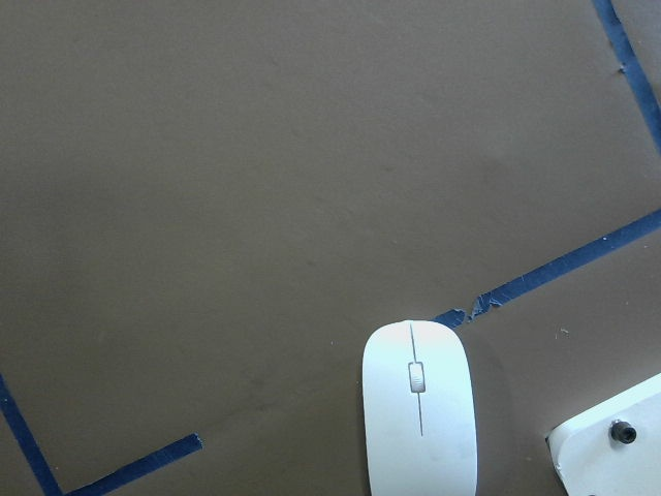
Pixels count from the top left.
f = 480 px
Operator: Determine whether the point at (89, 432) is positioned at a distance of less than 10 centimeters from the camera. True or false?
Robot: false
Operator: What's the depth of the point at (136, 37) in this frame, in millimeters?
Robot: 261 millimeters
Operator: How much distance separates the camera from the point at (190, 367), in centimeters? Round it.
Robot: 27 centimeters
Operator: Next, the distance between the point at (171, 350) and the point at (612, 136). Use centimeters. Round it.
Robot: 27 centimeters
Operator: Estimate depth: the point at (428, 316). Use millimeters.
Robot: 267 millimeters
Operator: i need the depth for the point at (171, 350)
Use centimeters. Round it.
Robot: 27 centimeters
